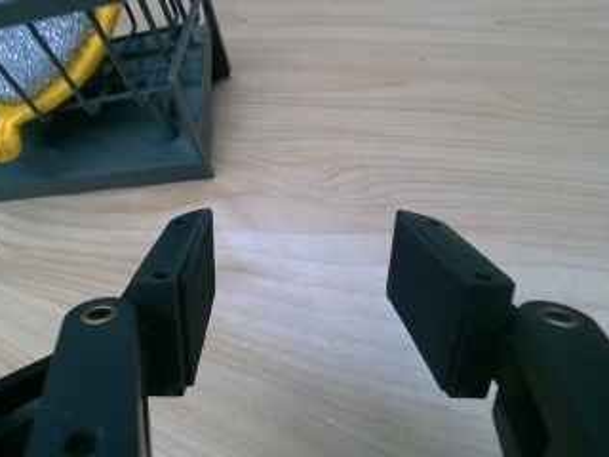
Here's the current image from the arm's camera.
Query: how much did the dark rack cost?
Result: I can't tell the rack's price from a photo.
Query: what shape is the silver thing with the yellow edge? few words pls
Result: Rounded, with a curved rim
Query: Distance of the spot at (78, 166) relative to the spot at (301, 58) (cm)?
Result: 15.2 cm
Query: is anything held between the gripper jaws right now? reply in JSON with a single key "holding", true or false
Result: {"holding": false}
